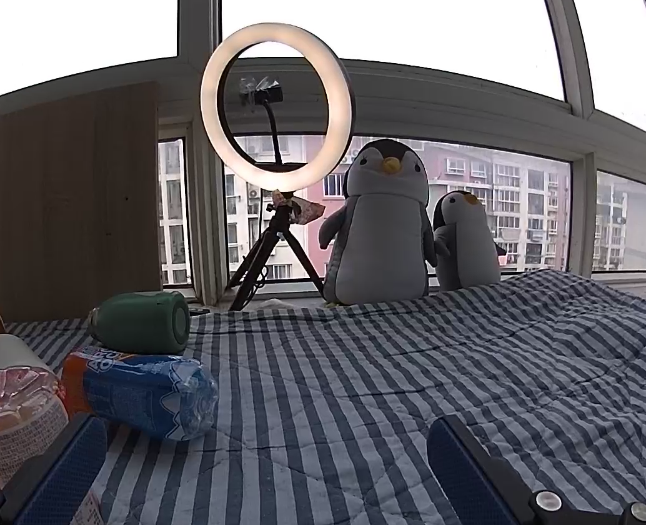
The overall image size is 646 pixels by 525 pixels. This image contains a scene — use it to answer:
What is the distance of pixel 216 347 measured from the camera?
455 mm

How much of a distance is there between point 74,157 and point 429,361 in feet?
2.028

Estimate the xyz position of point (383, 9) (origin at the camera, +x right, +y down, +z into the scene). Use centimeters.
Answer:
(14.9, -54.5, 69.5)

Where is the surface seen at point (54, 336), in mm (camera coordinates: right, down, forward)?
(-389, 101, 455)

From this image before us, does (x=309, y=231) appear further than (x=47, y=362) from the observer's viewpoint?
Yes

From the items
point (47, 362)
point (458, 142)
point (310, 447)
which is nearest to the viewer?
point (310, 447)

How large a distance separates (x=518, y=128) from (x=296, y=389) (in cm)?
72.9

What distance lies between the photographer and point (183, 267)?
70.3 cm

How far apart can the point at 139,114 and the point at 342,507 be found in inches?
24.38

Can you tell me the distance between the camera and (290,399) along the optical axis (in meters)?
0.337

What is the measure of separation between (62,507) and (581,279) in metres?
0.754

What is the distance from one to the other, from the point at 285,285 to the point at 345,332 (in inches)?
9.56

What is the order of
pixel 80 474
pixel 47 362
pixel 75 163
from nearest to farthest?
pixel 80 474
pixel 47 362
pixel 75 163

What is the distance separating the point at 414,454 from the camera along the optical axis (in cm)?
25.2

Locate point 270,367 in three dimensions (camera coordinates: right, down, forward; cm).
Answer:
(-5.5, 11.3, 40.3)

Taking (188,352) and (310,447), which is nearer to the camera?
(310,447)

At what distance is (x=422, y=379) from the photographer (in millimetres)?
368

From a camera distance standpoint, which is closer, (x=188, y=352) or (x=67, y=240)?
(x=188, y=352)

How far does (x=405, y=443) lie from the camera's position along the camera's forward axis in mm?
265

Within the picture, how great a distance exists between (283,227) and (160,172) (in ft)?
0.859

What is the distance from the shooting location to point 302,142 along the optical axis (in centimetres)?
63.0

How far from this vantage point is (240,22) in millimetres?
644

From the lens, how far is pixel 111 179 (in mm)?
551
